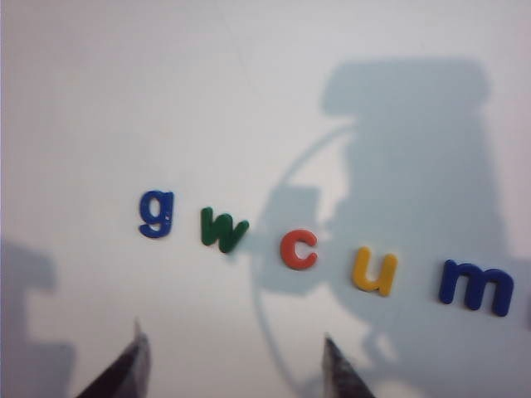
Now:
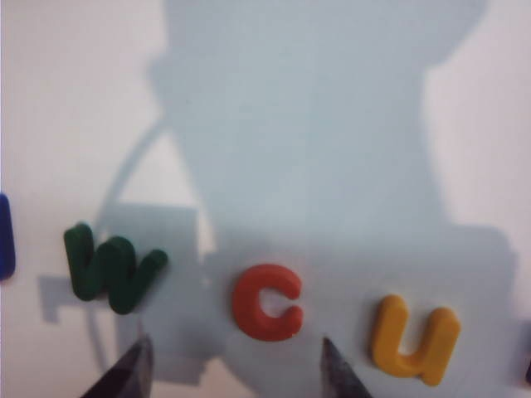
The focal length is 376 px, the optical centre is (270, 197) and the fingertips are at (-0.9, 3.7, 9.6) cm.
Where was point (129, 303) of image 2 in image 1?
[228, 247]
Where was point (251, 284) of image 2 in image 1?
[291, 239]
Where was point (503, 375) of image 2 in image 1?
[425, 295]
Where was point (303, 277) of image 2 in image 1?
[318, 236]
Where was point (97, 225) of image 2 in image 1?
[216, 208]
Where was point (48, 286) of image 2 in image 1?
[188, 239]
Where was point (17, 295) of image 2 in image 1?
[171, 244]
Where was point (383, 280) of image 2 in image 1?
[360, 238]
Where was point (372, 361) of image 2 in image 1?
[352, 282]
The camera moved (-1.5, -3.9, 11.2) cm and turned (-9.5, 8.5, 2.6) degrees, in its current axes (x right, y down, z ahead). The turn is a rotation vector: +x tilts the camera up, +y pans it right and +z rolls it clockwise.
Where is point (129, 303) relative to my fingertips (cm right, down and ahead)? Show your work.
Same point in image 1: (228, 247)
Lens distortion: small
Without the rotation = (228, 247) rotated by (9.5, -8.5, -2.6) degrees = (172, 188)
Shift in y = 188 − 303 = -115 px
Pixels from centre = 188 − 197 = -9 px
Depth = (focal length × move down − pixels from centre × move ahead) ÷ shift = (376 × (-3.9) − (-9) × 11.2) ÷ (-115) = (-1466.4 − (-100.8)) ÷ (-115) = -1365.6 ÷ (-115) = 11.9 cm
Right of the camera = (x − centre x) × depth ÷ focal length = (129 − 270) × 11.9 ÷ 376 = -4.5 cm
Down from the camera = (y − centre y) × depth ÷ focal length = (303 − 197) × 11.9 ÷ 376 = 3.4 cm
From the fingertips = (right, down, depth) − fingertips = (-4.5, 3.4, 11.9) − (-0.9, 3.7, 9.6) = (-3.6, -0.3, 2.3) cm
Is that point where the fingertips would close? no
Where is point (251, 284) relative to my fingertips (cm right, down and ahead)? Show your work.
Same point in image 1: (291, 239)
Lens distortion: small
Without the rotation = (291, 239) rotated by (9.5, -8.5, -2.6) degrees = (235, 177)
Shift in y = 177 − 284 = -107 px
Pixels from centre = 177 − 197 = -20 px
Depth = (focal length × move down − pixels from centre × move ahead) ÷ shift = (376 × (-3.9) − (-20) × 11.2) ÷ (-107) = (-1466.4 − (-224)) ÷ (-107) = -1242.4 ÷ (-107) = 11.6 cm
Right of the camera = (x − centre x) × depth ÷ focal length = (251 − 270) × 11.6 ÷ 376 = -0.6 cm
Down from the camera = (y − centre y) × depth ÷ focal length = (284 − 197) × 11.6 ÷ 376 = 2.7 cm
From the fingertips = (right, down, depth) − fingertips = (-0.6, 2.7, 11.6) − (-0.9, 3.7, 9.6) = (0.3, -1.0, 2.0) cm
Is that point where the fingertips would close? no
